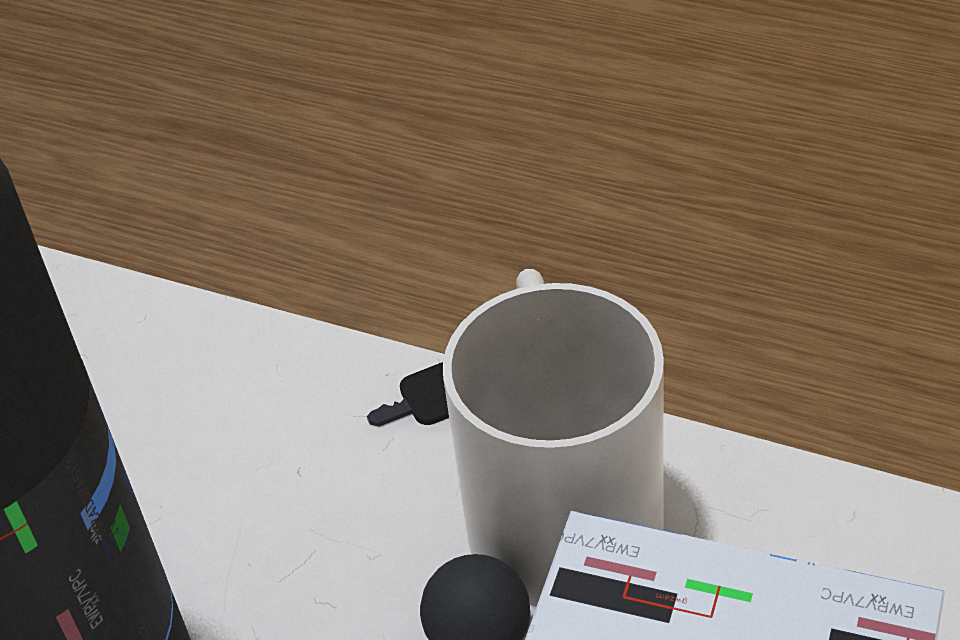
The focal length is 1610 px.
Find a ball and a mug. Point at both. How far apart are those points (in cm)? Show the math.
Ball: at (475, 601), depth ≈ 56.1 cm
Mug: at (554, 391), depth ≈ 62.2 cm
Offset across the image ≈ 7.7 cm
Depth offset = 62.2 - 56.1 = 6.1 cm
Straight-line distance = √(offset across the image² + depth offset²) = √(7.7² + 6.1²) = 9.8 cm
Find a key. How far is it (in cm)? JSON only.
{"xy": [416, 399], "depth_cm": 67.3}
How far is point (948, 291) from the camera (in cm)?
186.9
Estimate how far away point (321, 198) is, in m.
2.072
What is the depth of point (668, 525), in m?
0.623
